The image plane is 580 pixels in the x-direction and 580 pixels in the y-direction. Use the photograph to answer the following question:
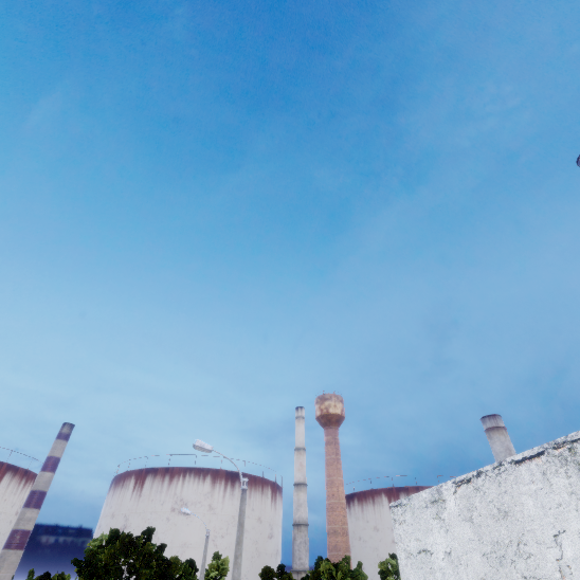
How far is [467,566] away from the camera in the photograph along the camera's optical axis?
9.45m

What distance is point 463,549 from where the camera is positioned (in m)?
9.69

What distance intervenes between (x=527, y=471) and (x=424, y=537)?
4974 millimetres

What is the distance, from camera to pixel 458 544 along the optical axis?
9857 mm

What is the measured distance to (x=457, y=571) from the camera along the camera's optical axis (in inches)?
383

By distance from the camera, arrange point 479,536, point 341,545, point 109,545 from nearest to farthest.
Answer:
point 479,536, point 109,545, point 341,545

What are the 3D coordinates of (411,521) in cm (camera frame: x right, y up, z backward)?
(426, -809, -1206)

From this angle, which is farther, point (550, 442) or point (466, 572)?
point (466, 572)

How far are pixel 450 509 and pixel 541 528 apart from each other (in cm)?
309

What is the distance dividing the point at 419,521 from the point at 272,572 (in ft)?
123

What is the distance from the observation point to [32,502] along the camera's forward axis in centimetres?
8098

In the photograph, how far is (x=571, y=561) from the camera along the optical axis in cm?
701

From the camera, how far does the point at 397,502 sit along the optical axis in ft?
42.7

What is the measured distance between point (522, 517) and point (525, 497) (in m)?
0.45

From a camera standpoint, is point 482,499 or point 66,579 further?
point 66,579

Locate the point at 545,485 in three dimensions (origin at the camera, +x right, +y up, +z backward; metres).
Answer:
(5.80, -4.41, -7.75)

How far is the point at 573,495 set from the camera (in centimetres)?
716

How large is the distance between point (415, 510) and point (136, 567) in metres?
35.4

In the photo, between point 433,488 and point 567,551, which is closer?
point 567,551

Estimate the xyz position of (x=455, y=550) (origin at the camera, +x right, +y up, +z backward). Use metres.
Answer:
(4.79, -7.50, -9.93)

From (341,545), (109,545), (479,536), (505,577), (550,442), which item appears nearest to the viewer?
(550,442)

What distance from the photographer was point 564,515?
23.8 ft

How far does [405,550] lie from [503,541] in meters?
4.73
